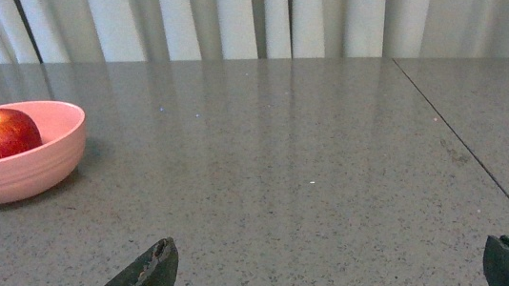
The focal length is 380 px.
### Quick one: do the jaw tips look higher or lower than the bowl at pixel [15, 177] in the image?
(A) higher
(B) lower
B

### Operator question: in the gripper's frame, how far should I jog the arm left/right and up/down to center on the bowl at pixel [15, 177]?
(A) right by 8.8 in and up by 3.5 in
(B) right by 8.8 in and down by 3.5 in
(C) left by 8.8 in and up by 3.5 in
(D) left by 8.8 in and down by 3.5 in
D

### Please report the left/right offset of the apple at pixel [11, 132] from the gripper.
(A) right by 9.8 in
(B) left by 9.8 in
B

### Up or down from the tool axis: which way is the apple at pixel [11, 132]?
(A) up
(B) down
B

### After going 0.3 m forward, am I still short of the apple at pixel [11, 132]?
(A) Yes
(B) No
B

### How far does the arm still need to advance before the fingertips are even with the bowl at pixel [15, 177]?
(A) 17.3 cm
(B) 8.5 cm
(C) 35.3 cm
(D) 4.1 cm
A

